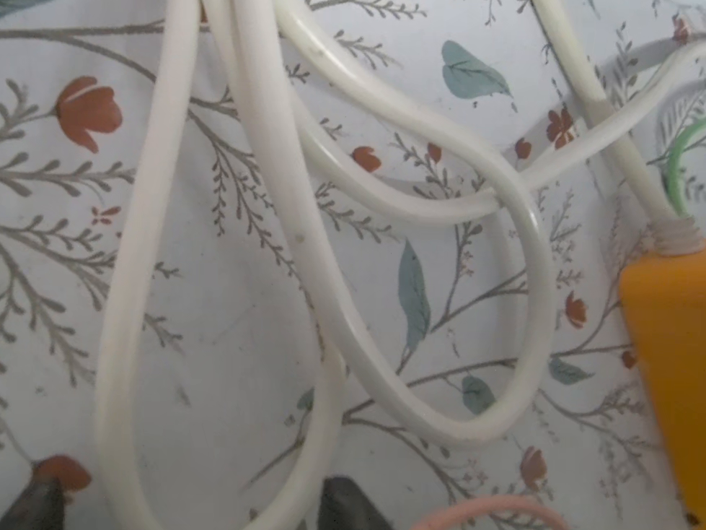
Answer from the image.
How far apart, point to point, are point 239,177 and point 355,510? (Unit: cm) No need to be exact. 7 centimeters
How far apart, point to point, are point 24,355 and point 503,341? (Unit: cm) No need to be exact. 13 centimeters
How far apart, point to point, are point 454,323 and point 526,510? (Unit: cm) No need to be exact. 5 centimeters
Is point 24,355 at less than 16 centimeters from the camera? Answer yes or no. yes
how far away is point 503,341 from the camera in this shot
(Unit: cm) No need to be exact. 16 centimeters
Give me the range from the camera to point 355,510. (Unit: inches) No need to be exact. 4 inches
